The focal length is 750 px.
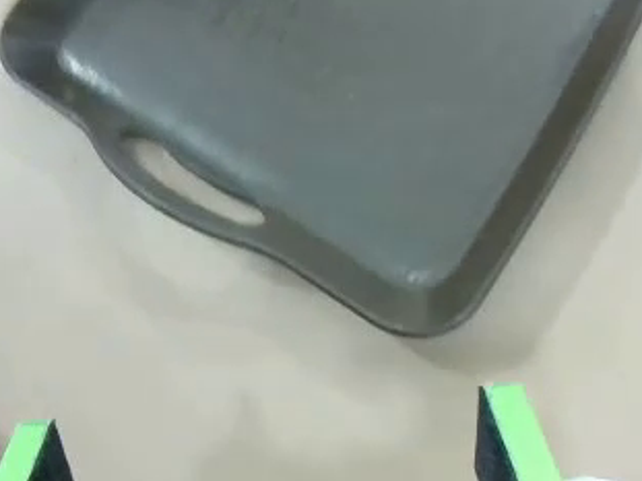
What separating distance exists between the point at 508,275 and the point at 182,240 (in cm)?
15.4

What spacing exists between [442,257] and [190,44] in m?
0.17

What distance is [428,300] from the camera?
0.32 m

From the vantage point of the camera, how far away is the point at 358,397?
0.33 metres

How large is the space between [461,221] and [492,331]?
50 millimetres

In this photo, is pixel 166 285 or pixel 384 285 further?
pixel 166 285

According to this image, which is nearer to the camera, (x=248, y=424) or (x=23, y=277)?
(x=248, y=424)

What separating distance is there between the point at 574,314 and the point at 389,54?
0.15 m

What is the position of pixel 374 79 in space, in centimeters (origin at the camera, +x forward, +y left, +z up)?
(35.2, -2.7, 7.6)

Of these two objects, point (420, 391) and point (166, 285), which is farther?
point (166, 285)

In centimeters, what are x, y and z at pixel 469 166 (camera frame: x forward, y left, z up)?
(33.6, -6.8, 3.3)

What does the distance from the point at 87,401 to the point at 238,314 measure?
88mm

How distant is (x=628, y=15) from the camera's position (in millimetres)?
314

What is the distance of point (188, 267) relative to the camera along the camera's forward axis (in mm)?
355

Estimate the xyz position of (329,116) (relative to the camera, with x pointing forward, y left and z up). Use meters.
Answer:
(0.352, -0.005, 0.058)

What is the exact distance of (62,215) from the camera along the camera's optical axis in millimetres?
373

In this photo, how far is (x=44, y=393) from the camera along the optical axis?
1.164 feet

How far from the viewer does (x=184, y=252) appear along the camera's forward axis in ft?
1.17

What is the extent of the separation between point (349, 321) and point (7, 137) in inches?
8.49

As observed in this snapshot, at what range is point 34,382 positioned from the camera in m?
0.36

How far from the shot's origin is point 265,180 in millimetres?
353
